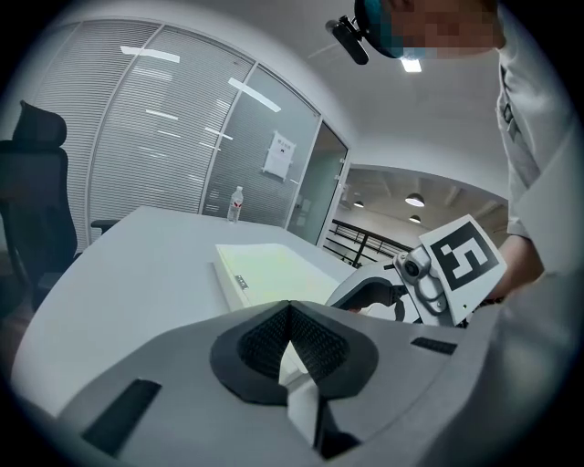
1. depth from camera for the point at (320, 258)
Use centimetres. Just the number.
69.1
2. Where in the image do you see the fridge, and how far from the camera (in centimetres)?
Not in frame.
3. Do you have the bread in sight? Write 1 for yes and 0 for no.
0
4. At which pixel can you see the folder, and how far away, in centimetres?
(273, 269), 31.0 centimeters
